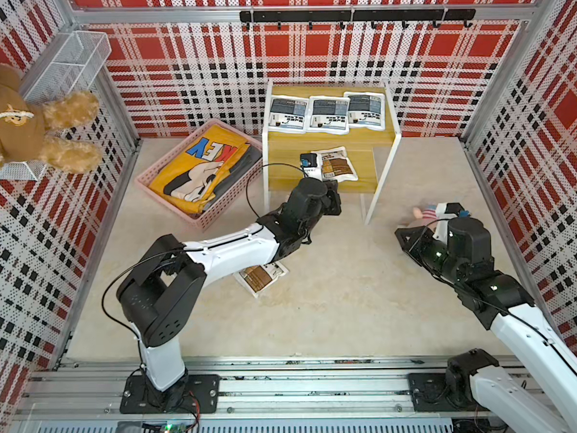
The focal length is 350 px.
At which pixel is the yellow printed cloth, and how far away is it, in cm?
(189, 181), 103.2 cm
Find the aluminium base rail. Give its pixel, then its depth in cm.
(377, 403), 74.3 cm
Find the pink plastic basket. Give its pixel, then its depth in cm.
(143, 183), 103.4 cm
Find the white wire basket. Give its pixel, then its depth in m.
(73, 64), 0.789 m
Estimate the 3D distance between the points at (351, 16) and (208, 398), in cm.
94.4
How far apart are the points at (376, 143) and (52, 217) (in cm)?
78.5
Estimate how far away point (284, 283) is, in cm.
90.7
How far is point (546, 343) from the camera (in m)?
0.487
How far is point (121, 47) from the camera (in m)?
1.010
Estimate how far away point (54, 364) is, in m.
0.831
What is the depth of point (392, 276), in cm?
92.8
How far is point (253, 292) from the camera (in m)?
0.877
